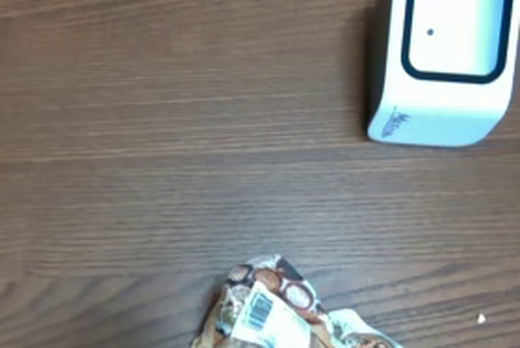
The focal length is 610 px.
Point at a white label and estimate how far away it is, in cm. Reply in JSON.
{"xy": [268, 326], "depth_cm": 38.7}
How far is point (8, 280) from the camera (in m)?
0.432
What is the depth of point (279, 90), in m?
0.470
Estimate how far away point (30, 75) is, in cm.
46.5
